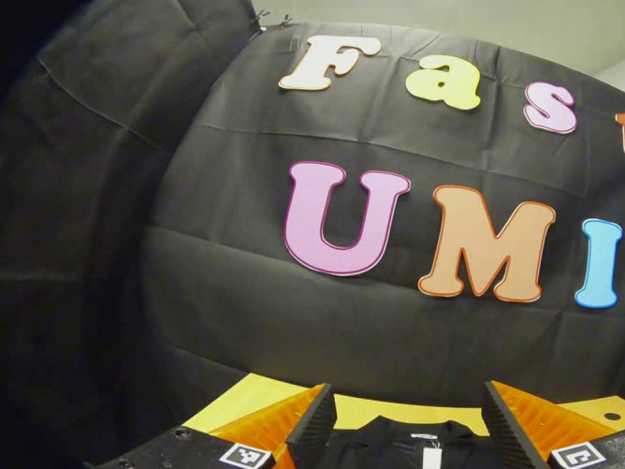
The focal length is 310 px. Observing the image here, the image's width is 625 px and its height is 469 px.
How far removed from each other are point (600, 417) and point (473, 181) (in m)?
0.811

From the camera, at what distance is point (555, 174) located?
1.925 ft

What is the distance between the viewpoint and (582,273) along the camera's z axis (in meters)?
0.521

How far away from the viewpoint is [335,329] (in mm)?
667

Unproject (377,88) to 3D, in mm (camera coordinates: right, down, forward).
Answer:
(158, -495, 774)

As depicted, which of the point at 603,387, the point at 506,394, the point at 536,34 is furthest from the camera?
the point at 536,34

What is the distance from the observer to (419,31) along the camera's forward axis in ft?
2.617

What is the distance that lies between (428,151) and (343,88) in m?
0.352

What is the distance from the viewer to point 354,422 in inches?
20.16

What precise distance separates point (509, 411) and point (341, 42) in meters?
1.157

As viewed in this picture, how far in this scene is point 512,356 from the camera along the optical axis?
0.556 m

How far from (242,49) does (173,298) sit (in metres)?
1.046

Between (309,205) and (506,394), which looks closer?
(506,394)

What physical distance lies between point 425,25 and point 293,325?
1.300 m

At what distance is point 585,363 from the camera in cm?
46.7

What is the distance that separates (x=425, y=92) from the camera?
0.738 m

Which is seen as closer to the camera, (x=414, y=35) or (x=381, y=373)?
(x=381, y=373)

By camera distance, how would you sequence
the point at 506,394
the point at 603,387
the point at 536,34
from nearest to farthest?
the point at 506,394
the point at 603,387
the point at 536,34

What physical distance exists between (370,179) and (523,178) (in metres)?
0.409

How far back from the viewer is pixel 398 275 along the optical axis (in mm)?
658

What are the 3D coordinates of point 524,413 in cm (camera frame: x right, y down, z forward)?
(7.8, 8.6, 7.7)

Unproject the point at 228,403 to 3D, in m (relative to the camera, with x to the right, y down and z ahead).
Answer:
(-0.213, 0.389, 0.523)

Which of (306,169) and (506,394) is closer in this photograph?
(506,394)
